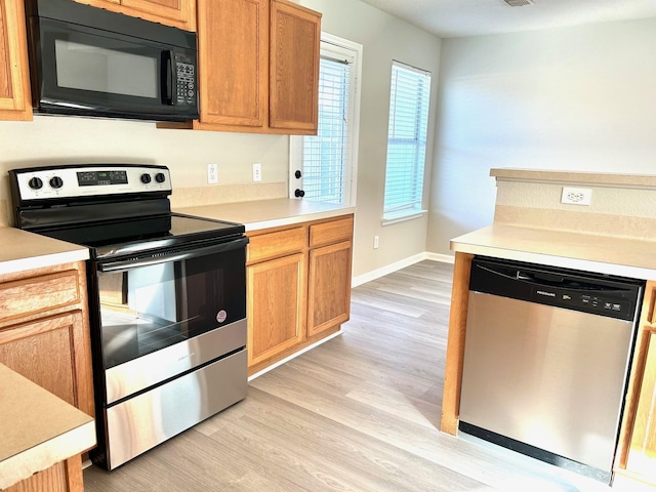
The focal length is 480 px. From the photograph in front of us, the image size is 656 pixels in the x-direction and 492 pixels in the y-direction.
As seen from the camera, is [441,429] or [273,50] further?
[273,50]

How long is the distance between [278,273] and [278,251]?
0.13m

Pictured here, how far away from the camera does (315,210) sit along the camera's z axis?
291 centimetres

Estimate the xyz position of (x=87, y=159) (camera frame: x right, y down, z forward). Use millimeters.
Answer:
(-1149, -414, 2312)

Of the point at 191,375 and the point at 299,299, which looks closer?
the point at 191,375

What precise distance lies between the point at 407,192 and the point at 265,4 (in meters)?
3.02

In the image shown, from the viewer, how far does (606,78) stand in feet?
14.8

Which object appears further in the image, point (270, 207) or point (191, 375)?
point (270, 207)

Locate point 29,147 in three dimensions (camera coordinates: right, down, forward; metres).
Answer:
(-1.30, -0.43, 2.10)

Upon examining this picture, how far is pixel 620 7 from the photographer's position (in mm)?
3957

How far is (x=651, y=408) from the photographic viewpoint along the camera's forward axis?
5.89 ft

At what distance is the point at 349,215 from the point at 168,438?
170cm

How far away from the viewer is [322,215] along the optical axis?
115 inches

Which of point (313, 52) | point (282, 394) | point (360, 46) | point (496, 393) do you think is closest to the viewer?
point (496, 393)

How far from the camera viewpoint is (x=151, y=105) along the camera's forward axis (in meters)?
2.21

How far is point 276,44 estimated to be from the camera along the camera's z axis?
9.27 ft

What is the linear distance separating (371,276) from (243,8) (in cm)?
285

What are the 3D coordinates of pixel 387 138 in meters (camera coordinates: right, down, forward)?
(0.59, -1.05, 4.74)

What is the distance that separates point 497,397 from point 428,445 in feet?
1.26

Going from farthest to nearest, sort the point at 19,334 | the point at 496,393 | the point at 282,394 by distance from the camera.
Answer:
the point at 282,394 > the point at 496,393 > the point at 19,334

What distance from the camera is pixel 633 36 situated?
4324 mm

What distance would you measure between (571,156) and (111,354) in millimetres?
4527

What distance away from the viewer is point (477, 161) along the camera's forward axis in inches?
209
